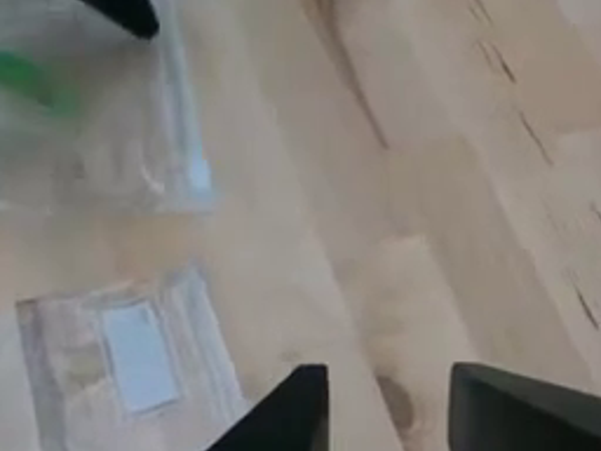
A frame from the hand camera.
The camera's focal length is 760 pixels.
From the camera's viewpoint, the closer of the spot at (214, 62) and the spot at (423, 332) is the spot at (423, 332).
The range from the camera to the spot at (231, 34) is 391 millimetres.
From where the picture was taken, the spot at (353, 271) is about 329 millimetres away.
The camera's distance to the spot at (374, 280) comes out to 327 millimetres.
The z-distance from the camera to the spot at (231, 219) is 337 millimetres.
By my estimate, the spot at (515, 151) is 368 millimetres from the camera.
